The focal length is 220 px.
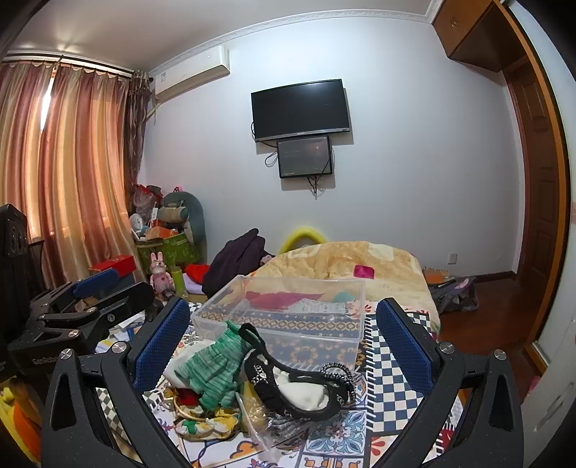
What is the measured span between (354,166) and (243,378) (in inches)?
62.87

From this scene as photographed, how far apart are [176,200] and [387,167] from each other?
5.918 ft

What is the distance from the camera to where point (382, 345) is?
0.300 m

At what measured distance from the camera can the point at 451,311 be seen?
117.4 centimetres

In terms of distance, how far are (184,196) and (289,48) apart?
5.361 ft

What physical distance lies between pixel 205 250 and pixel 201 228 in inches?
10.05

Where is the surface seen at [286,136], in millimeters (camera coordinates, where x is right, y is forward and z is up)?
(35, 1544, 768)

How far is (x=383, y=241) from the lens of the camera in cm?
160.7

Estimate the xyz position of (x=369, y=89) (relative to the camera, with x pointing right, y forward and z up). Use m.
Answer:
(0.678, 1.335, 1.157)

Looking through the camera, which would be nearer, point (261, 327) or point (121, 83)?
point (261, 327)

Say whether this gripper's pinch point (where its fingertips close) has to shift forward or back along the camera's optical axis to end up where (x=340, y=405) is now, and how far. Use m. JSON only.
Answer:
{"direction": "forward", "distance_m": 0.054}

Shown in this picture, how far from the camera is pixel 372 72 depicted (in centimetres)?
128.3

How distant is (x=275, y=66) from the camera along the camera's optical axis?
1.460 m

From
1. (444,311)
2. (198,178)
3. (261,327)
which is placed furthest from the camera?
(198,178)

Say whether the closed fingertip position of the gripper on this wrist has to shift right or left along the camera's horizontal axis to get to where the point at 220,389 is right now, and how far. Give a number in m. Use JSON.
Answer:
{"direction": "left", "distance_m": 0.073}

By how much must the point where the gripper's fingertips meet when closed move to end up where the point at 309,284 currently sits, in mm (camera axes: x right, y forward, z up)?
(51, 281, -50)

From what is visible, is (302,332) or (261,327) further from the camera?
(261,327)

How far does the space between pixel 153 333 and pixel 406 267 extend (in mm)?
935

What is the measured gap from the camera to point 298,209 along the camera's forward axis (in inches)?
67.98

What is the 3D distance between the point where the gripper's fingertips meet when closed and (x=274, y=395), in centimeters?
13.4

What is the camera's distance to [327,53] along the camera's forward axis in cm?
132.4

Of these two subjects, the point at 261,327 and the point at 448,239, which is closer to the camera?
the point at 261,327

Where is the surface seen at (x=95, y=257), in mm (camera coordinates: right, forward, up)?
(-1520, 1342, -149)

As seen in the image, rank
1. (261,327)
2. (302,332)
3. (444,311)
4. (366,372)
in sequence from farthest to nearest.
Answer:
(444,311), (261,327), (302,332), (366,372)

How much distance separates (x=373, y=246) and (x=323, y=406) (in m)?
0.851

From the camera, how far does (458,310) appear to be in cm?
115.1

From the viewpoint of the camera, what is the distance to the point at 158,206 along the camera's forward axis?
1.872 metres
